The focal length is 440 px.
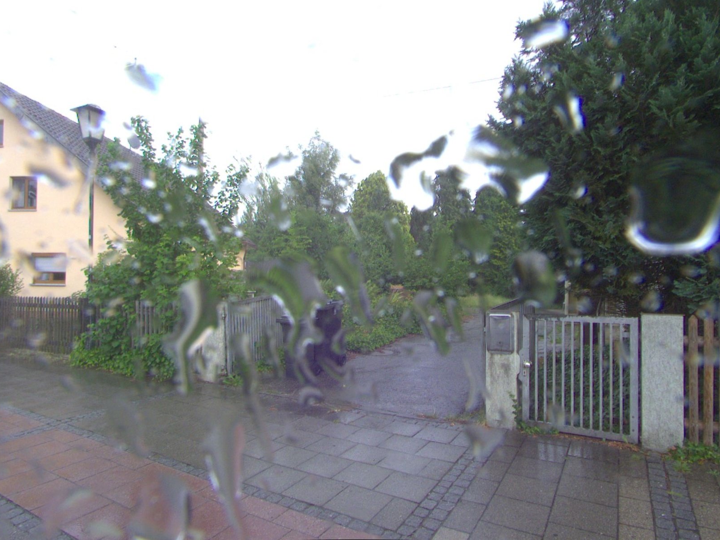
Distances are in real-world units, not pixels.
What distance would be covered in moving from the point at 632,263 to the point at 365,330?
6072 millimetres

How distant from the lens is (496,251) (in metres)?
38.2

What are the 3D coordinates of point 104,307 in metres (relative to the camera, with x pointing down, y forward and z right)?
(0.60, 7.35, -4.28)

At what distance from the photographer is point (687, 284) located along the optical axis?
4.28 m

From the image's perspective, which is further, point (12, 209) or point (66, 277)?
point (66, 277)

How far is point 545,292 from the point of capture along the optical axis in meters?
28.8

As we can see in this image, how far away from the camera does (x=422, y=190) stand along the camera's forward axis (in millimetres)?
41803

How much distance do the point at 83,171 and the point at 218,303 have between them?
1291 centimetres

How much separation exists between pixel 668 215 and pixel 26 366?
29.9 ft

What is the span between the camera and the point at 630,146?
372 cm

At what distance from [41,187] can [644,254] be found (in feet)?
60.6

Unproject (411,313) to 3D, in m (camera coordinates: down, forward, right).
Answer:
(1.04, 11.01, 1.29)

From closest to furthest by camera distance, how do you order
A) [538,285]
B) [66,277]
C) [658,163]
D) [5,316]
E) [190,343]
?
1. [658,163]
2. [190,343]
3. [5,316]
4. [66,277]
5. [538,285]

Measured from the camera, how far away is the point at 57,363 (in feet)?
24.1

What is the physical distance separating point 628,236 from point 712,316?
94cm

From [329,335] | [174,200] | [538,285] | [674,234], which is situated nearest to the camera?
[674,234]

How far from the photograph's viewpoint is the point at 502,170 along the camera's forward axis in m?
5.11

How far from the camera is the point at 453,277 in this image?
1800 cm

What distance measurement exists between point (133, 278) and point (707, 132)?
755 cm

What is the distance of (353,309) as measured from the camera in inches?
403

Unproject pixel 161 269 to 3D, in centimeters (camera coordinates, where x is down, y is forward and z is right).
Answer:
(-1, 675, -305)

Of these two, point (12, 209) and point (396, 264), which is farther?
point (396, 264)
